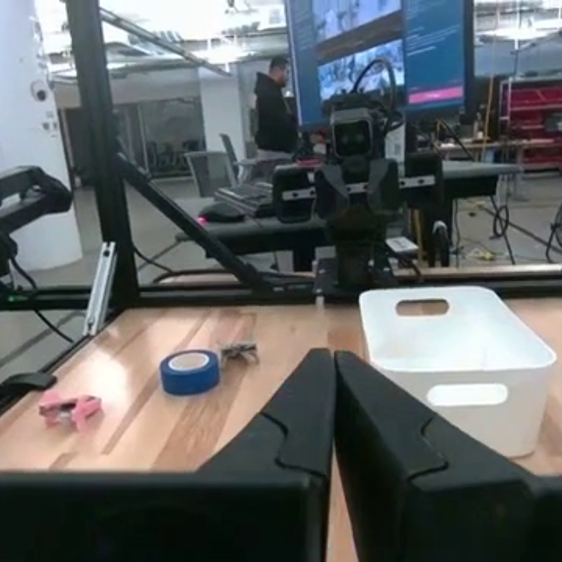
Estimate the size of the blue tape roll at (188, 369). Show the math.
True size: about 6.1 cm
Opposite edges: (160, 372), (219, 372)
Size in pixels = 219 - 160 = 59 px
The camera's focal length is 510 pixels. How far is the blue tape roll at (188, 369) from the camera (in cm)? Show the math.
Depth = focal length * true size / size in pixels = 510 * 6.1 / 59 = 52.7 cm
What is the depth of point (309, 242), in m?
1.06
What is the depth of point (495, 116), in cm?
430.4
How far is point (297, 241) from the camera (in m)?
1.06
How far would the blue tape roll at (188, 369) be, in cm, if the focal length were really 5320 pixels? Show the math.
Depth = focal length * true size / size in pixels = 5320 * 6.1 / 59 = 550.0 cm
